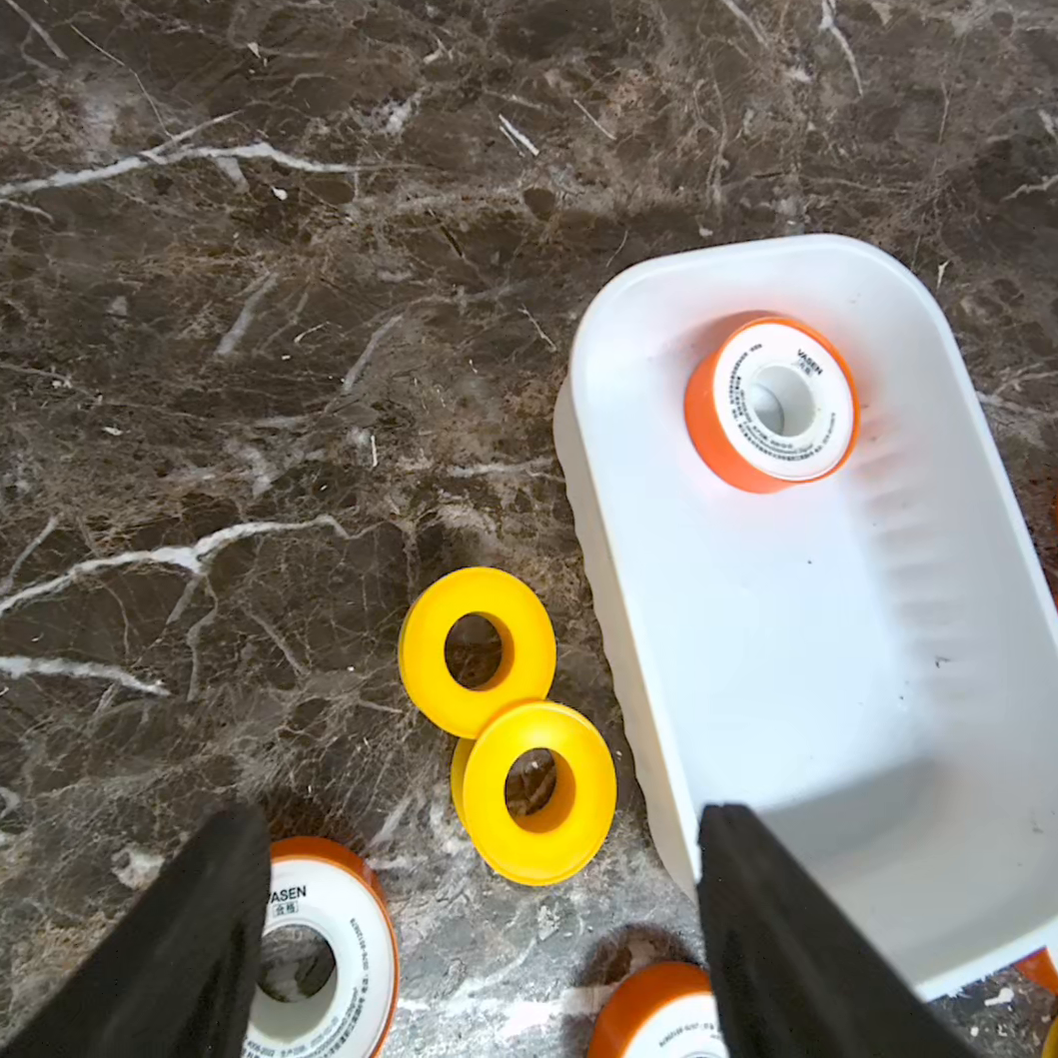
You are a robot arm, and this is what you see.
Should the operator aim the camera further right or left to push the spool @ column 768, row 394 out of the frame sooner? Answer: left
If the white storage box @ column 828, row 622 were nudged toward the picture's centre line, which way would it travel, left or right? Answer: left
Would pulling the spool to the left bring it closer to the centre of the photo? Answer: yes
